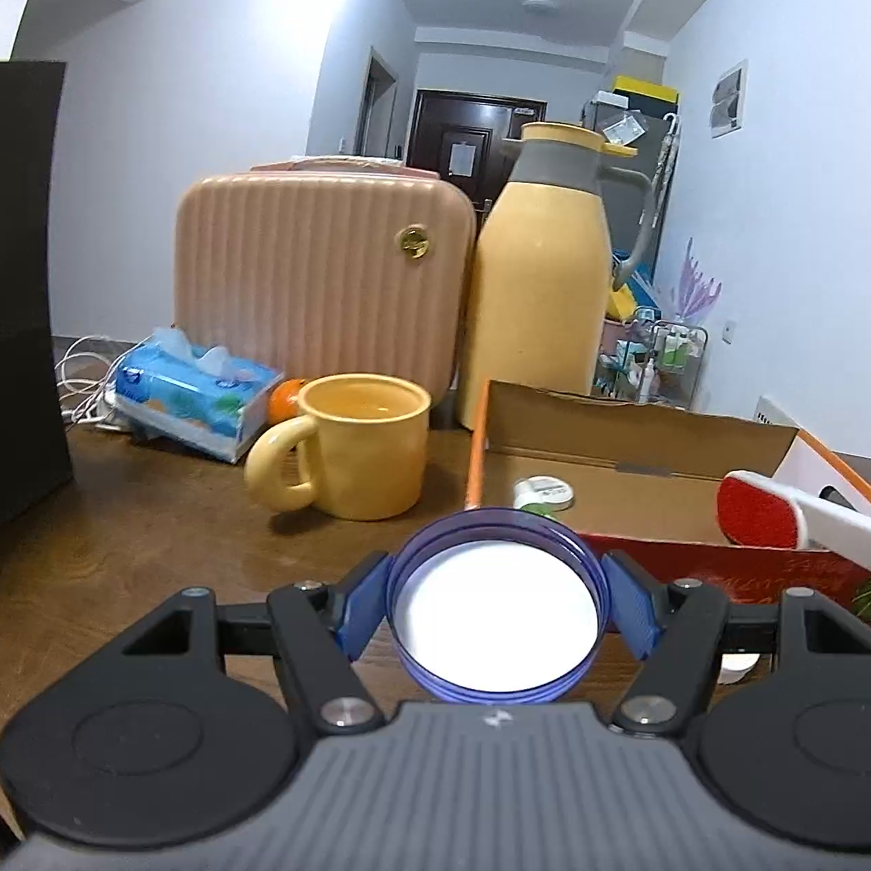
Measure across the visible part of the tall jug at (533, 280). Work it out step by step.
Actual size ≈ 13.7 cm
Edges: (474, 257), (605, 309)
Size in pixels = √((605 - 474)² + (309 - 257)²) = 141 px
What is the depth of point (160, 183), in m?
2.229
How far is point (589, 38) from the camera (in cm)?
329.3
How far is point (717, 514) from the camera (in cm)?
40.5
